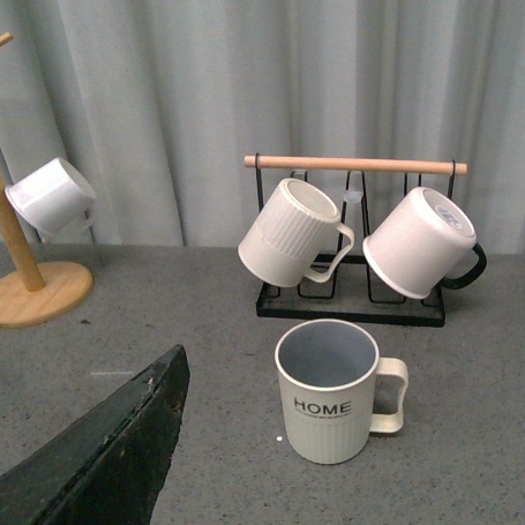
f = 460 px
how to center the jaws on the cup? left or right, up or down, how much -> Shift it 10 millimetres to the left and 188 millimetres down.
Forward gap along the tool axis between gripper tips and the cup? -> The cup: 165 millimetres.
